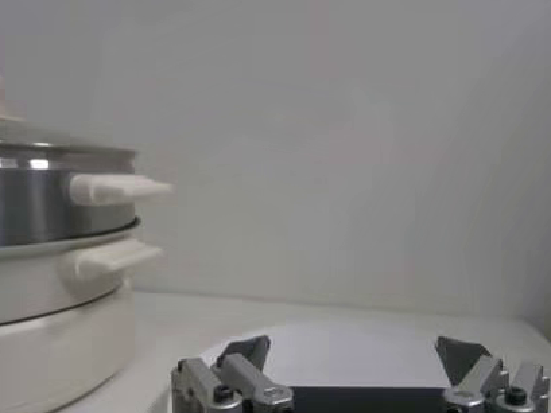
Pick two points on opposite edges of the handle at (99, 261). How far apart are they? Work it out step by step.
Physical size ≈ 8.5 cm
Opposite edges: (65, 268), (160, 249)
Size in pixels = √((160 - 65)² + (268 - 249)²) = 97 px
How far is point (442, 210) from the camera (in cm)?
65.7
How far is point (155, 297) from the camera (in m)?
0.68
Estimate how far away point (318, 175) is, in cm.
66.4
